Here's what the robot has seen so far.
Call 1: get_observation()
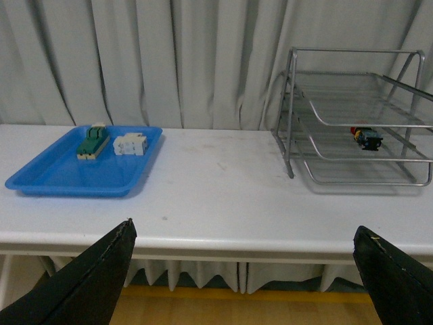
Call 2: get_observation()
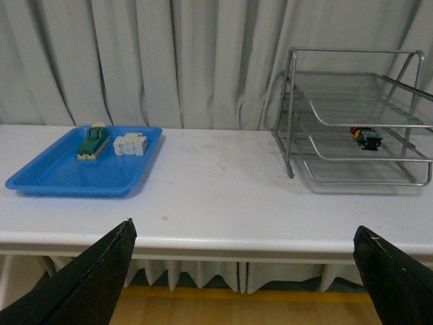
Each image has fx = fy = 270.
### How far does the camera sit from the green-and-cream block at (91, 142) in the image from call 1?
69.1 cm

